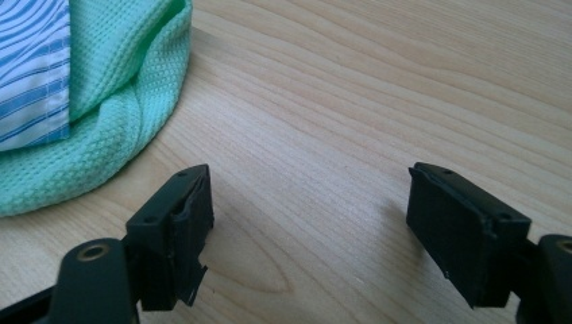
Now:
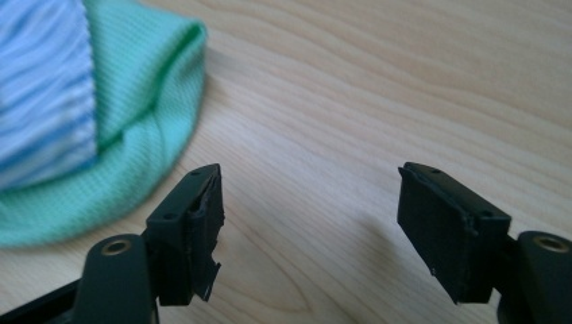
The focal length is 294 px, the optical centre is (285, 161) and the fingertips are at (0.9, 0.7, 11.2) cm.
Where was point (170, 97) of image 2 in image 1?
[152, 71]
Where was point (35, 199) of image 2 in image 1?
out of view
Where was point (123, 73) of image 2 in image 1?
[102, 44]
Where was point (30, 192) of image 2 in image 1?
out of view
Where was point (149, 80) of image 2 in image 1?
[131, 53]
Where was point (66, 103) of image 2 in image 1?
[39, 69]
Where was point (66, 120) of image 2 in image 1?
[38, 88]
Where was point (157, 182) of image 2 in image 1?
[131, 155]
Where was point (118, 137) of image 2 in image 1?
[93, 109]
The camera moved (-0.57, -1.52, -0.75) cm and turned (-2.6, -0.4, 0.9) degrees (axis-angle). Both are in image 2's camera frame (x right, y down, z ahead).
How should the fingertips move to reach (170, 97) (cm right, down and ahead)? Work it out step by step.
Match in image 1: (152, 71)
Lens distortion: small
Without the rotation = (152, 71) rotated by (2.6, 0.4, -0.9) degrees = (151, 59)
Disparity in y = 59 − 97 = -38 px
Pixels from centre = 59 − 161 = -102 px
Depth = (focal length × move down − pixels from centre × move ahead) ÷ disparity = (294 × (-1.52) − (-102) × (-0.75)) ÷ (-38) = (-446.88 − 76.5) ÷ (-38) = -523.38 ÷ (-38) = 13.8 cm
Right of the camera = (x − centre x) × depth ÷ focal length = (170 − 285) × 13.8 ÷ 294 = -5.4 cm
Down from the camera = (y − centre y) × depth ÷ focal length = (97 − 161) × 13.8 ÷ 294 = -3.0 cm
Offset = (right, down, depth) − fingertips = (-5.4, -3.0, 13.8) − (0.9, 0.7, 11.2) = (-6.3, -3.7, 2.6) cm
Would closing now pinch that exact spot? no
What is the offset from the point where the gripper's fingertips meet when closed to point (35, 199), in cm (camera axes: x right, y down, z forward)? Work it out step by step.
Match in image 1: out of view, so can't triangulate
Depth by eye ≈ 11.7 cm
Right of the camera = (x − centre x) × depth ÷ focal length = (35 − 285) × 11.7 ÷ 294 = -9.9 cm
Down from the camera = (y − centre y) × depth ÷ focal length = (199 − 161) × 11.7 ÷ 294 = 1.5 cm
Offset = (right, down, depth) − fingertips = (-9.9, 1.5, 11.7) − (0.9, 0.7, 11.2) = (-10.8, 0.8, 0.5) cm
Would closing now pinch that exact spot? no
